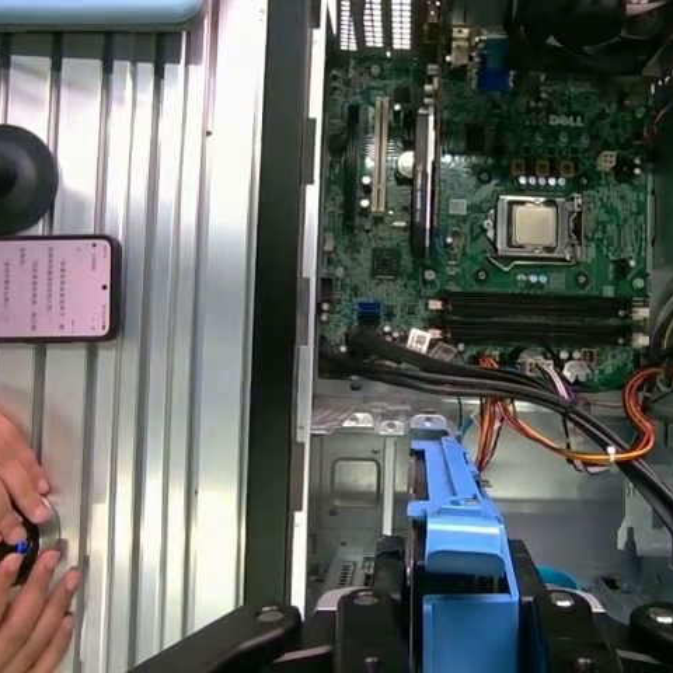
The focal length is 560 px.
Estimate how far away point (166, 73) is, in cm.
43.1
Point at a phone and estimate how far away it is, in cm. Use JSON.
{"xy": [41, 288], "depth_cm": 40.9}
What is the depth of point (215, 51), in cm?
43.2
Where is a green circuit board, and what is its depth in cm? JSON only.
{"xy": [536, 139], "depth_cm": 41.5}
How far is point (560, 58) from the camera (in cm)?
35.3
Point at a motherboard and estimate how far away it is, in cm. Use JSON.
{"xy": [485, 202], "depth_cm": 41.6}
